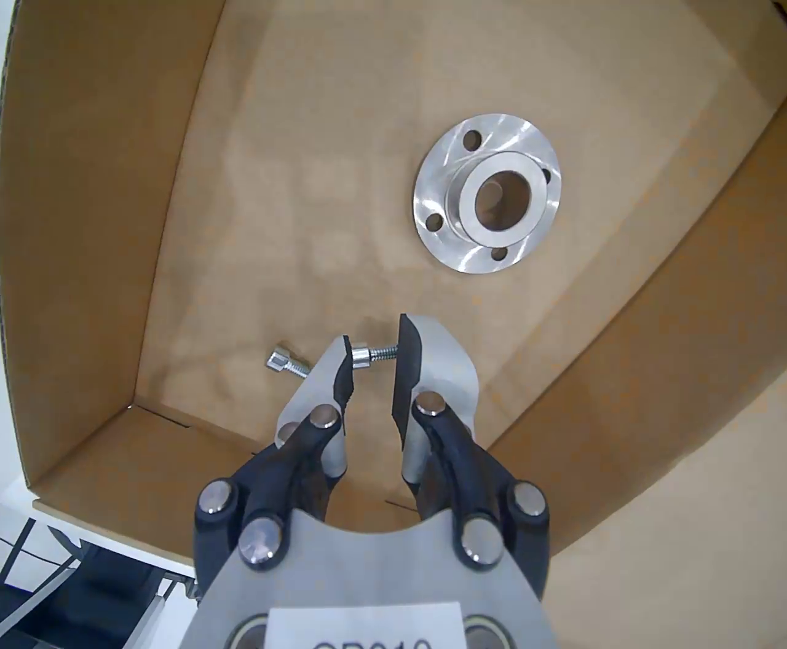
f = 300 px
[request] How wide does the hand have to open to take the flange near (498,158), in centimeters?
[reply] 6.1 cm
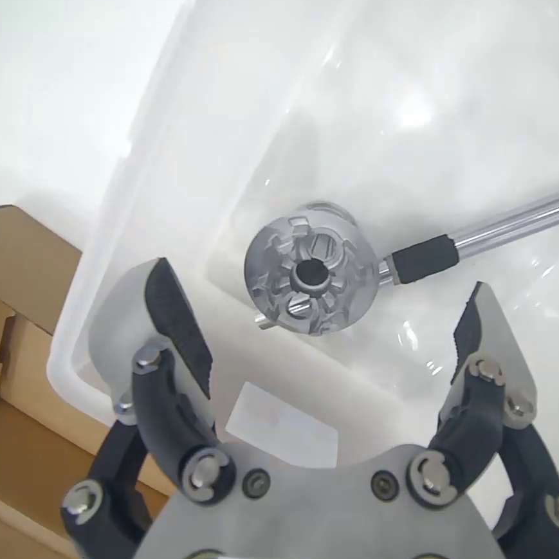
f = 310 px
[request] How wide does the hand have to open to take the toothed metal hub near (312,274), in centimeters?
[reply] 5.5 cm
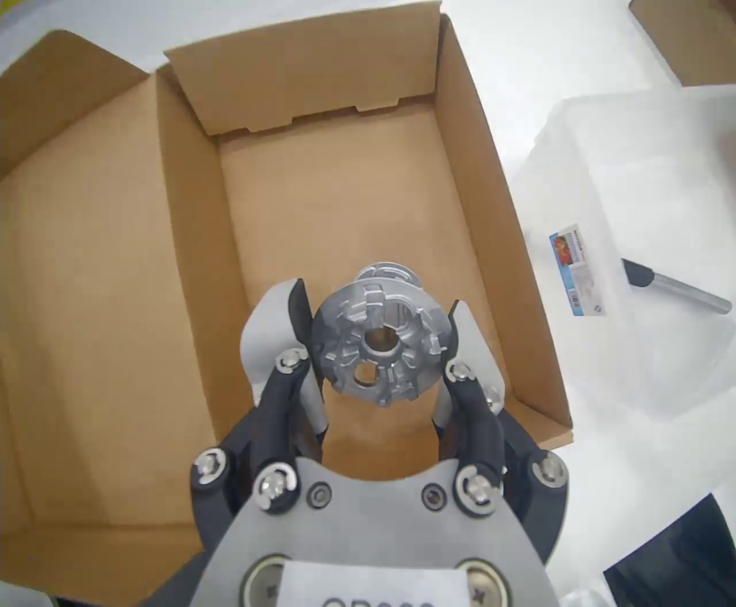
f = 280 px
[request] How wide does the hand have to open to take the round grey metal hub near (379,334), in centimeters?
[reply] 5.6 cm
